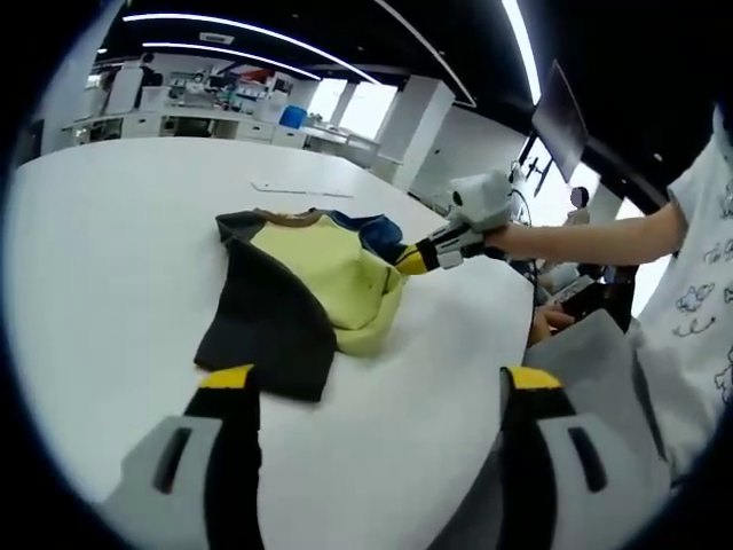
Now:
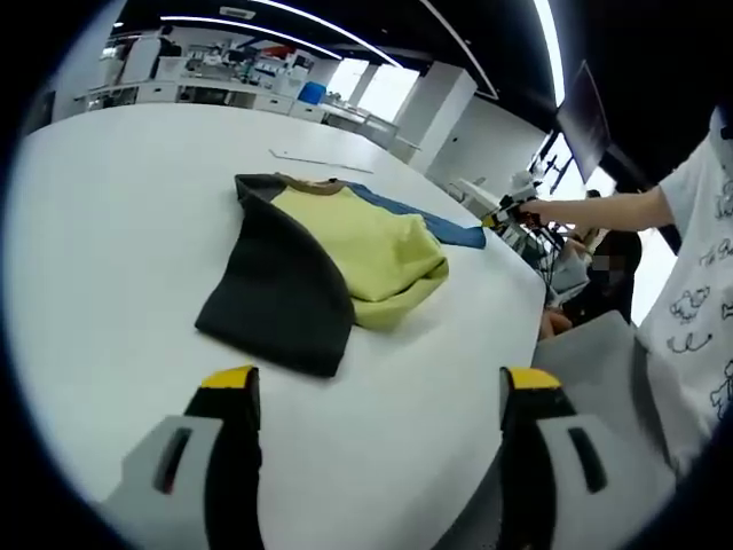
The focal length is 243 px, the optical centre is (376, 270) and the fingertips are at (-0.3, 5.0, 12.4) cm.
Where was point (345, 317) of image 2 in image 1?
[328, 345]
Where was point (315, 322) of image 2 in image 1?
[300, 352]
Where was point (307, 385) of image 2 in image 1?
[297, 410]
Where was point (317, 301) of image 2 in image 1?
[301, 333]
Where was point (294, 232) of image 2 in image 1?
[274, 270]
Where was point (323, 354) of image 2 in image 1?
[310, 380]
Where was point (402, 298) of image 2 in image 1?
[376, 322]
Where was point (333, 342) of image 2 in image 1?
[318, 368]
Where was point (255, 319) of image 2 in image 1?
[247, 353]
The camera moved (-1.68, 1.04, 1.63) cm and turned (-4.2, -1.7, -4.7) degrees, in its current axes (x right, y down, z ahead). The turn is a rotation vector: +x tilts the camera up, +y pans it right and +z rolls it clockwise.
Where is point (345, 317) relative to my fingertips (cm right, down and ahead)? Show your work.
Match in image 1: (328, 345)
Lens distortion: too large to triangulate
Depth ≈ 19.5 cm
Right of the camera ≈ -2.6 cm
Down from the camera ≈ 3.9 cm
Offset = (right, down, depth) − fingertips = (-2.6, 3.9, 19.5) − (-0.3, 5.0, 12.4) = (-2.3, -1.1, 7.1) cm
Would the fingertips close on that exact spot? no
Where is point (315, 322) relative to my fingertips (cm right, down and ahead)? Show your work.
Match in image 1: (300, 352)
Lens distortion: too large to triangulate
Depth ≈ 18.0 cm
Right of the camera ≈ -4.7 cm
Down from the camera ≈ 4.0 cm
Offset = (right, down, depth) − fingertips = (-4.7, 4.0, 18.0) − (-0.3, 5.0, 12.4) = (-4.4, -1.0, 5.6) cm
Would the fingertips close on that exact spot? no
